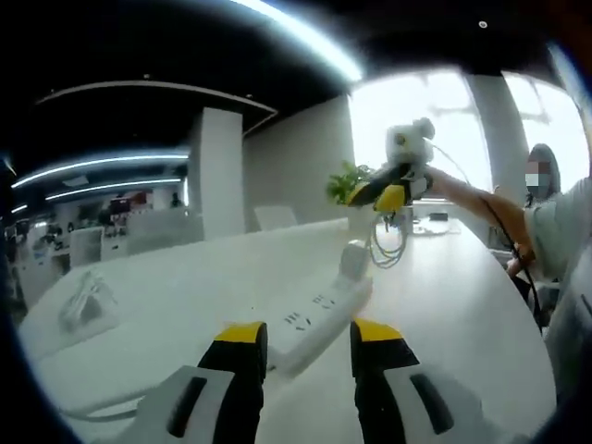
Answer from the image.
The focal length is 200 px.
**What depth would a depth sensor at the camera report for the surface at x=208, y=198? Roughly is fine. Don't use digits.**
Two hundred forty-nine centimetres

**Which is at less depth: the surface at x=343, y=319 or the surface at x=200, y=156?**
The surface at x=343, y=319

**I wonder if the surface at x=216, y=152 is further away from the camera than the surface at x=244, y=171. Reply YES or NO.**
NO

